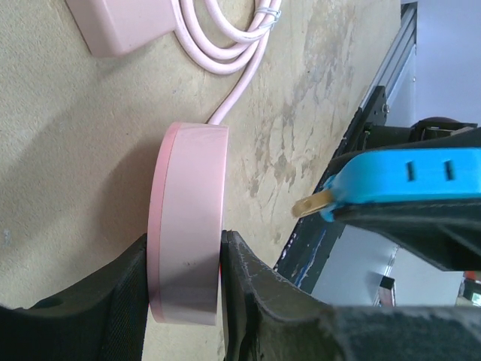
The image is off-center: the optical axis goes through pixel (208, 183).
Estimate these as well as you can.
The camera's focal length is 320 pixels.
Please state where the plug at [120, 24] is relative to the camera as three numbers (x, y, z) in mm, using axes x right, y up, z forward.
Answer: (-37, 66, 133)
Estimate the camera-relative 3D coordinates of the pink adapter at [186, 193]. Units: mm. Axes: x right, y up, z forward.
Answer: (-8, -4, 121)
